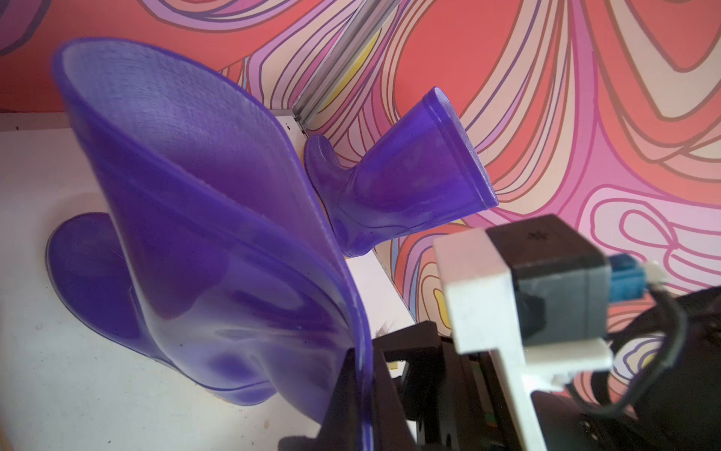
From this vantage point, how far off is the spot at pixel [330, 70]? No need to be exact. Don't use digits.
five hundred nine millimetres
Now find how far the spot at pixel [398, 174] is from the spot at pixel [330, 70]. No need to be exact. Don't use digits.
two hundred ninety-two millimetres
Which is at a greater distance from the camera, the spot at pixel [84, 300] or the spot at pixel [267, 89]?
the spot at pixel [267, 89]
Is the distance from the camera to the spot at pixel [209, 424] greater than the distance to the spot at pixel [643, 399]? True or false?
true
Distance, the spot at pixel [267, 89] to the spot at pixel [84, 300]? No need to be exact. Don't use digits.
three hundred ninety-three millimetres
